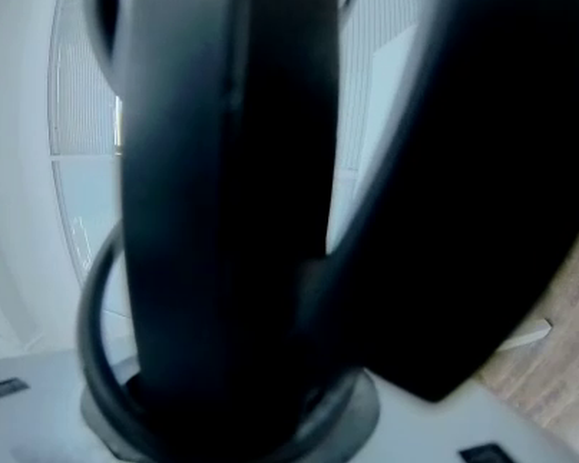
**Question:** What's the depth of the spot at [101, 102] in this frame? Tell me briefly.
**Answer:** Roughly 24.9 inches.

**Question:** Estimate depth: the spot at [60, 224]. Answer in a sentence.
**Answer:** The spot at [60, 224] sits about 33.5 inches away.

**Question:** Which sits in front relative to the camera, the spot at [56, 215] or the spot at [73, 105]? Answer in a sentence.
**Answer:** The spot at [73, 105] is nearer the lens.

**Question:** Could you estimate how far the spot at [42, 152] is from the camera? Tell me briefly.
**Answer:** Approximately 26.1 inches.

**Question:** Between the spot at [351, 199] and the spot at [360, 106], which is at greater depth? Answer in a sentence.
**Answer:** The spot at [351, 199] is more distant.

